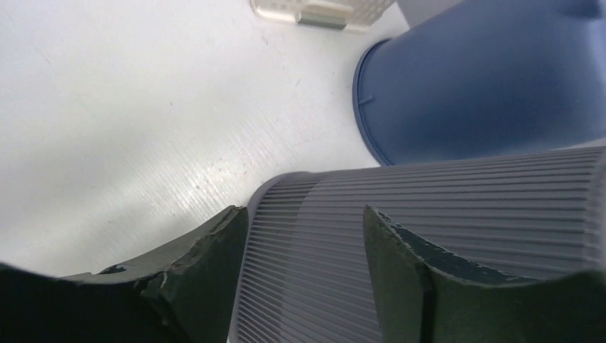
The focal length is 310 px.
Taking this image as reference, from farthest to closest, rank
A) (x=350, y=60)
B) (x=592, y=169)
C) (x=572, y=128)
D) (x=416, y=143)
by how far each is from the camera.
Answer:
(x=350, y=60) → (x=416, y=143) → (x=572, y=128) → (x=592, y=169)

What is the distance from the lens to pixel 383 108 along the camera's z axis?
1.399ft

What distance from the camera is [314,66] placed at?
1.412 ft

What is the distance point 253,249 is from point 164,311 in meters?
0.246

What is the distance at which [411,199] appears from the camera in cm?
19.9

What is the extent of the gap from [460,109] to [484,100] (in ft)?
0.088

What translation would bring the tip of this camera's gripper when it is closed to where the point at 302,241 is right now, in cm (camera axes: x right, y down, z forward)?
(-0.2, 3.7, 10.6)

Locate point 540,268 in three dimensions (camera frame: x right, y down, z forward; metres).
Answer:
(0.102, 0.041, 0.134)

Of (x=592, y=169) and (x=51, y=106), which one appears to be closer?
(x=592, y=169)

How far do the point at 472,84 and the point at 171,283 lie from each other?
358 mm

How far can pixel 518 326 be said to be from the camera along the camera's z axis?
45 mm

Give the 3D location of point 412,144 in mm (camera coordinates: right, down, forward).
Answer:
(143, -40, 421)

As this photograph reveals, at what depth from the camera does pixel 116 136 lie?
0.296 metres

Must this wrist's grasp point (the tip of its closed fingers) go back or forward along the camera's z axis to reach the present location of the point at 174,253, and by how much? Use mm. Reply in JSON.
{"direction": "back", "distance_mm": 63}

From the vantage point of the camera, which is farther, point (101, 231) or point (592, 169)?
point (101, 231)

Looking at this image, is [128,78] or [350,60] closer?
[128,78]

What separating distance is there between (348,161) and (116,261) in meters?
0.300

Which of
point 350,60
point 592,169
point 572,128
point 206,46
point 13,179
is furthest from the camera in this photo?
point 350,60

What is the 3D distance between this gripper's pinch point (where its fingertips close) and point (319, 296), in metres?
0.099

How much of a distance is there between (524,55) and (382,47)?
209 mm

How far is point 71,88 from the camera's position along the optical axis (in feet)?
0.927

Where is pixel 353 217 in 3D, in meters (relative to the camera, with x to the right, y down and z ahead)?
(0.034, 0.032, 0.228)

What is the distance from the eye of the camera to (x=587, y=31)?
25.8 cm

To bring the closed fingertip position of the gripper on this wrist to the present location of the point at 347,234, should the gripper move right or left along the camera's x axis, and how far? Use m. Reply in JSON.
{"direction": "right", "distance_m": 0.030}

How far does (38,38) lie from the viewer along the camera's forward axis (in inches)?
10.79

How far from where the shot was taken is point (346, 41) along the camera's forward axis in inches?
18.48

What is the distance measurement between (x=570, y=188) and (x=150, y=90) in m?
0.345
